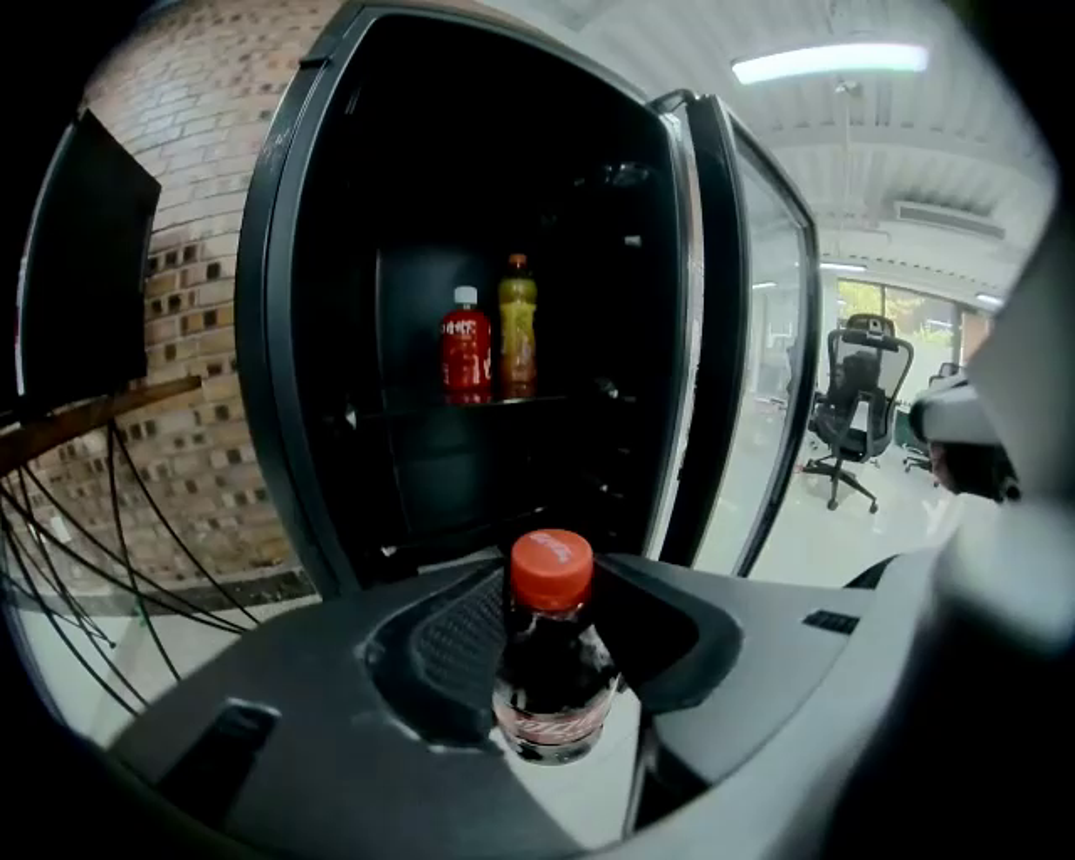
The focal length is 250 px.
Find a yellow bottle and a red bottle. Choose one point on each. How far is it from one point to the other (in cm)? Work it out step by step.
Yellow bottle: pixel (518, 328), depth ≈ 38.6 cm
Red bottle: pixel (467, 348), depth ≈ 31.6 cm
Gap in the image plane ≈ 8.1 cm
Depth gap = 38.6 − 31.6 = 7.0 cm
Total distance = √(gap in the image plane² + depth gap²) = √(8.1² + 7.0²) = 10.7 cm
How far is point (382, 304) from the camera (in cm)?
35.1
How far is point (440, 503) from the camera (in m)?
0.497
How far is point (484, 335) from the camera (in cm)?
32.8
